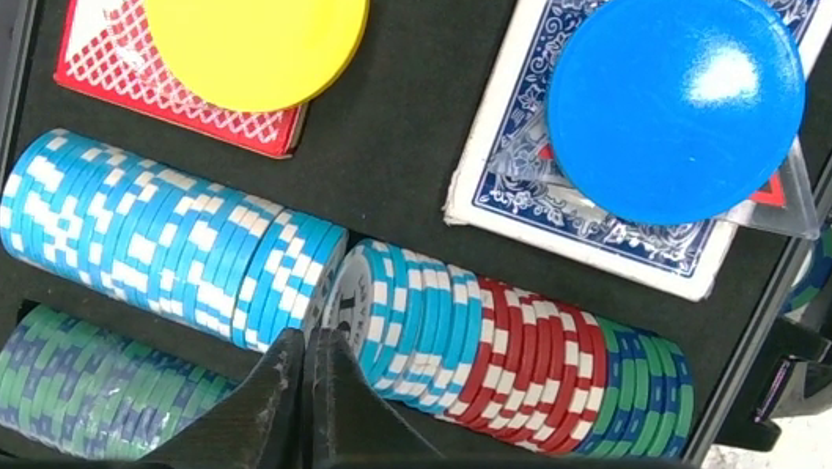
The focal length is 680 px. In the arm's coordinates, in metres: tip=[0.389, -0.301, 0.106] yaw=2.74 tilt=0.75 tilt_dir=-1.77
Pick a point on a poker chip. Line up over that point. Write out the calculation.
Poker chip: at (175, 243)
Where the gripper would land: (340, 311)
Gap right in the image: about -0.038 m
Gap up in the image: about 0.020 m
Image right, in the arm's axes = (cos(yaw), sin(yaw)) = (cos(2.74), sin(2.74)) = (-0.920, 0.391)
Image up, in the arm's axes = (-sin(yaw), cos(yaw)) = (-0.391, -0.920)
Move = gap right * image right + gap up * image up = -0.038 * (-0.920, 0.391) + 0.020 * (-0.391, -0.920) = (0.027, -0.033) m
Target = tip + move = (0.389, -0.301) + (0.027, -0.033) = (0.416, -0.334) m
Length of the move = sqrt(0.027^2 + (-0.033)^2) = 0.043 m
Lined up already (within 0.02 m)? 0.043 >= 0.02, so no
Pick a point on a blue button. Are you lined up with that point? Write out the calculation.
Blue button: at (675, 92)
Where the gripper would land: (340, 311)
Gap right in the image: about 0.074 m
Gap up in the image: about 0.053 m
Image right, in the arm's axes = (cos(yaw), sin(yaw)) = (cos(2.74), sin(2.74)) = (-0.920, 0.391)
Image up, in the arm's axes = (-sin(yaw), cos(yaw)) = (-0.391, -0.920)
Move = gap right * image right + gap up * image up = 0.074 * (-0.920, 0.391) + 0.053 * (-0.391, -0.920) = (-0.089, -0.020) m
Target = tip + move = (0.389, -0.301) + (-0.089, -0.020) = (0.300, -0.321) m
Length of the move = sqrt((-0.089)^2 + (-0.020)^2) = 0.091 m
Lined up (within 0.02 m)? 0.091 >= 0.02, so no
